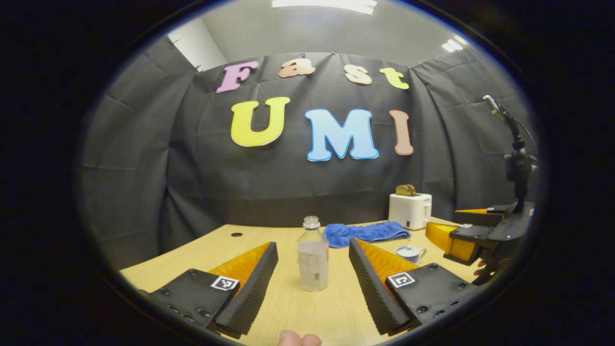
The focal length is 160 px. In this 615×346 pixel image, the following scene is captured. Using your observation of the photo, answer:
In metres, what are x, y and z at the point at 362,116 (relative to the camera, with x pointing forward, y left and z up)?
(0.754, -0.300, 0.377)

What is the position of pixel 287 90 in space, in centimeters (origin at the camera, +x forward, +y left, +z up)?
(77.9, 12.1, 58.6)

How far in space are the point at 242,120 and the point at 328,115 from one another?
1.591 ft

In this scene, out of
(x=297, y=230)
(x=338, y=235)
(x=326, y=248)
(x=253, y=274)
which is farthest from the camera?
(x=297, y=230)

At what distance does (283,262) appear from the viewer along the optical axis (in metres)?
0.413

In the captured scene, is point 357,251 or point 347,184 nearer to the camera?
point 357,251

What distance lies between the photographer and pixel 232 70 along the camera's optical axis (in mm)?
784

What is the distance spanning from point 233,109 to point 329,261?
0.994 metres

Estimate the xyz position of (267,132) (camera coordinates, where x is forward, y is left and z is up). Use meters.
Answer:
(0.770, 0.216, 0.267)

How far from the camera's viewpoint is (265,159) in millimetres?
772

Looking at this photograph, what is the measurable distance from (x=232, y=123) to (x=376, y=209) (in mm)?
987

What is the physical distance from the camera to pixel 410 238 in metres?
0.469

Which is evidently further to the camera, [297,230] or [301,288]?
[297,230]

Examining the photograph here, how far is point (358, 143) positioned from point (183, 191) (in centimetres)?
112.5

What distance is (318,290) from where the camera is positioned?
0.838 feet

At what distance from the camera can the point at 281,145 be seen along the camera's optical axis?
770mm

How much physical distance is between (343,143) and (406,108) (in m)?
0.552

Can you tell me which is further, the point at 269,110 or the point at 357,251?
the point at 269,110

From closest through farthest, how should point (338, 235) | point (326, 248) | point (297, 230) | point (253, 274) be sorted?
point (253, 274)
point (326, 248)
point (338, 235)
point (297, 230)

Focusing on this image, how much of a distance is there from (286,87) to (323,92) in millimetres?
226

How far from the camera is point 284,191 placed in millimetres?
770

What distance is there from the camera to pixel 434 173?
737 millimetres

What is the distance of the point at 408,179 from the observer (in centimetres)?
74.8
